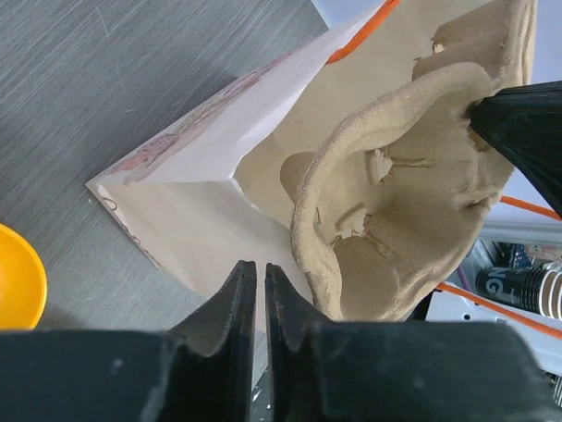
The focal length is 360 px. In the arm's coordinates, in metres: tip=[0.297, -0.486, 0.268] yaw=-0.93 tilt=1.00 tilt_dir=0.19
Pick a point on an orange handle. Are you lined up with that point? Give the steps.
Orange handle: pixel (460, 291)
Where the gripper would land if it went straight down: (258, 268)
Gap right in the image ≈ 0.301 m
Gap up in the image ≈ -0.058 m
Image right, in the arm's axes = (cos(yaw), sin(yaw)) = (cos(-0.93), sin(-0.93)) = (0.598, -0.802)
Image up, in the arm's axes = (-sin(yaw), cos(yaw)) = (0.802, 0.598)
Move = gap right × image right + gap up × image up = 0.301 × (0.598, -0.802) + (-0.058) × (0.802, 0.598) = (0.133, -0.276) m
Target = tip + move = (0.297, -0.486) + (0.133, -0.276) = (0.430, -0.762) m
Length of the move = √(0.133² + (-0.276)²) = 0.306 m
Lined up (within 0.02 m)? 0.306 ≥ 0.02, so no
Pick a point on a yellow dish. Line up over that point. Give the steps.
Yellow dish: pixel (8, 275)
Where the gripper would land if it went straight down: (258, 268)
Gap right in the image ≈ -0.089 m
Gap up in the image ≈ -0.024 m
Image right, in the arm's axes = (cos(yaw), sin(yaw)) = (cos(-0.93), sin(-0.93)) = (0.598, -0.802)
Image up, in the arm's axes = (-sin(yaw), cos(yaw)) = (0.802, 0.598)
Move = gap right × image right + gap up × image up = -0.089 × (0.598, -0.802) + (-0.024) × (0.802, 0.598) = (-0.072, 0.057) m
Target = tip + move = (0.297, -0.486) + (-0.072, 0.057) = (0.225, -0.429) m
Length of the move = √((-0.072)² + 0.057²) = 0.092 m
Already lined up (within 0.02 m)? 0.092 ≥ 0.02, so no
